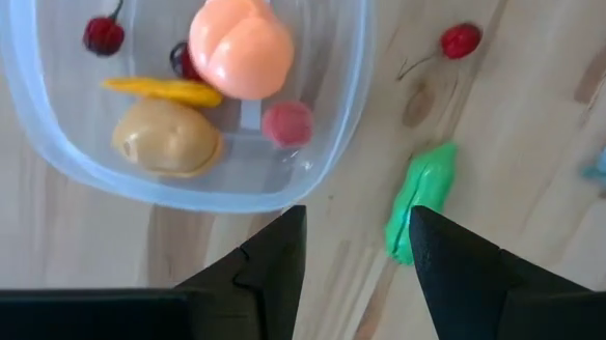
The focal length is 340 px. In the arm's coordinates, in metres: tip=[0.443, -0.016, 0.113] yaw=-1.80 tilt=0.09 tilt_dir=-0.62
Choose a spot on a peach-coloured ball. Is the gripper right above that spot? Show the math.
Peach-coloured ball: pixel (242, 44)
Going straight down, the gripper lands at: (344, 147)
Offset right in the image ≈ -0.050 m
Offset up in the image ≈ 0.061 m
Image right, in the arm's axes = (cos(yaw), sin(yaw)) = (cos(-1.80), sin(-1.80)) = (-0.227, -0.974)
Image up, in the arm's axes = (-sin(yaw), cos(yaw)) = (0.974, -0.227)
Move = offset right * image right + offset up * image up = -0.050 * (-0.227, -0.974) + 0.061 * (0.974, -0.227) = (0.071, 0.035) m
Target = tip + move = (0.443, -0.016) + (0.071, 0.035) = (0.514, 0.019) m
Length of the move = sqrt(0.071^2 + 0.035^2) = 0.079 m
Lined up (within 0.02 m)? 0.079 >= 0.02, so no
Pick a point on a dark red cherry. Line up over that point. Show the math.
Dark red cherry: pixel (102, 35)
Going straight down, the gripper lands at: (344, 147)
Offset right in the image ≈ -0.135 m
Offset up in the image ≈ 0.069 m
Image right, in the arm's axes = (cos(yaw), sin(yaw)) = (cos(-1.80), sin(-1.80)) = (-0.227, -0.974)
Image up, in the arm's axes = (-sin(yaw), cos(yaw)) = (0.974, -0.227)
Move = offset right * image right + offset up * image up = -0.135 * (-0.227, -0.974) + 0.069 * (0.974, -0.227) = (0.098, 0.116) m
Target = tip + move = (0.443, -0.016) + (0.098, 0.116) = (0.541, 0.100) m
Length of the move = sqrt(0.098^2 + 0.116^2) = 0.152 m
Already lined up (within 0.02 m)? 0.152 >= 0.02, so no
